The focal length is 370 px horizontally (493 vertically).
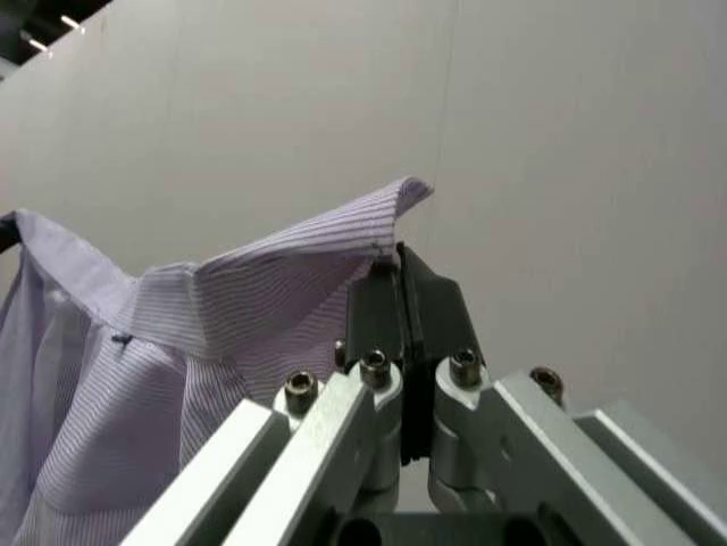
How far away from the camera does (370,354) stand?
9.3cm

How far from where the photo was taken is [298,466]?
0.06 metres

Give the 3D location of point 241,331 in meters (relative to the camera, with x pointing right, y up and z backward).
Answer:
(-0.051, -0.018, -0.159)

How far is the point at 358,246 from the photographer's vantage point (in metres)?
0.13

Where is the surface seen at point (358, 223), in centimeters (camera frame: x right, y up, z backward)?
(-0.1, 1.4, -13.4)

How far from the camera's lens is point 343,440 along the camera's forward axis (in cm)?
7.0

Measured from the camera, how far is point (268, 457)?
0.07 m

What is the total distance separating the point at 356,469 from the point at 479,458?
0.097 feet

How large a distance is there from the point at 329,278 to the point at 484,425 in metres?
0.08

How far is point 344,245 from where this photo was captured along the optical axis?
135mm

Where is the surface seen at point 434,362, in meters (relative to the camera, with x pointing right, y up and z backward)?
(0.020, -0.017, -0.097)

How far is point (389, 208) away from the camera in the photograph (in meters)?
0.13

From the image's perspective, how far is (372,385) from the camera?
89mm

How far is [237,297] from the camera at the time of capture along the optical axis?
0.15m

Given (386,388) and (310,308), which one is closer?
(386,388)

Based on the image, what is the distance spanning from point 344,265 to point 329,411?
0.07 meters

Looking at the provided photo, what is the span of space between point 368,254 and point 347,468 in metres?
0.07

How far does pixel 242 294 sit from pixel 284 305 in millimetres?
18
